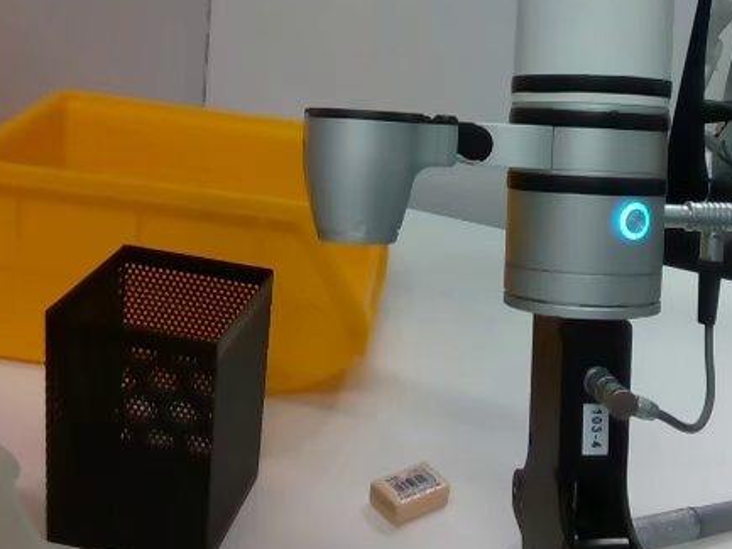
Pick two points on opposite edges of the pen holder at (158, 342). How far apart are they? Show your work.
Real size ≈ 9.4 cm
Edges: (46, 395), (260, 412)
Apparent size = √((260 − 46)² + (412 − 395)²) = 215 px
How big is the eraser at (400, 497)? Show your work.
Real size ≈ 3.5 cm
Edges: (374, 508), (443, 479)
Apparent size = √((443 − 374)² + (508 − 479)²) = 75 px
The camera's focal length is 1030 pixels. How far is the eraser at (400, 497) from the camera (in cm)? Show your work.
Depth = focal length × real size ÷ apparent size = 1030 × 3.5 ÷ 75 = 48.1 cm
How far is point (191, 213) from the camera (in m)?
0.520
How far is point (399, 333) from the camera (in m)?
0.649
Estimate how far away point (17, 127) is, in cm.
57.4
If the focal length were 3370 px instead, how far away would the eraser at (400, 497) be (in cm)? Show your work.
Depth = focal length × real size ÷ apparent size = 3370 × 3.5 ÷ 75 = 157.3 cm
